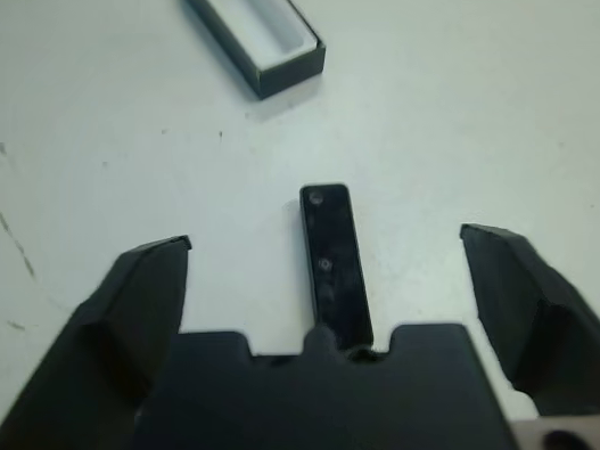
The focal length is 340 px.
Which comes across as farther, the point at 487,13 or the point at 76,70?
the point at 487,13

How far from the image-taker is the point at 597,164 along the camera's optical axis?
0.22 meters

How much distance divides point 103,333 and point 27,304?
0.13 m

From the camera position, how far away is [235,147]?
8.17 inches

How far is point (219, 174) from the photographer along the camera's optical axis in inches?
7.88

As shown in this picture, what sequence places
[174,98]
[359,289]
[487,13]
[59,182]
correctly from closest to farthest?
1. [359,289]
2. [59,182]
3. [174,98]
4. [487,13]

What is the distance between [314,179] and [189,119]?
0.08 m

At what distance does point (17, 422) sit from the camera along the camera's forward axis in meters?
0.06

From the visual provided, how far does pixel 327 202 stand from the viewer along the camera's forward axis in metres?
0.18

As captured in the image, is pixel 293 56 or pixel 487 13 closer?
pixel 293 56

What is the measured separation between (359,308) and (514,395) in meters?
0.10

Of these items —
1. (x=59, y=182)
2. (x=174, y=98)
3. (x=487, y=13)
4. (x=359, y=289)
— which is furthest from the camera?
(x=487, y=13)

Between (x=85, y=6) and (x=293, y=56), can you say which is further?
(x=85, y=6)

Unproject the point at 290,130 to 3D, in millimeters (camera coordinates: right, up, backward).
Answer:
(-5, 58, -214)

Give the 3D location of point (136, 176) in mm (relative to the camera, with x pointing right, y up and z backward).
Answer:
(-89, 26, -196)

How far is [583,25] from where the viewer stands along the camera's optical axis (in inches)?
10.51

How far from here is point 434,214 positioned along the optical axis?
201 millimetres

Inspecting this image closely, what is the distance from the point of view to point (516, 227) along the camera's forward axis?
0.20 metres

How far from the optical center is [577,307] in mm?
66

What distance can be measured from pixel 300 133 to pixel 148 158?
0.09 metres

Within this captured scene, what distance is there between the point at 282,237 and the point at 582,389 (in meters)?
0.15

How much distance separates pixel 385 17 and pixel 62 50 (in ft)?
0.70

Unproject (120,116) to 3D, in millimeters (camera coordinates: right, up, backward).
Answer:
(-103, 62, -209)
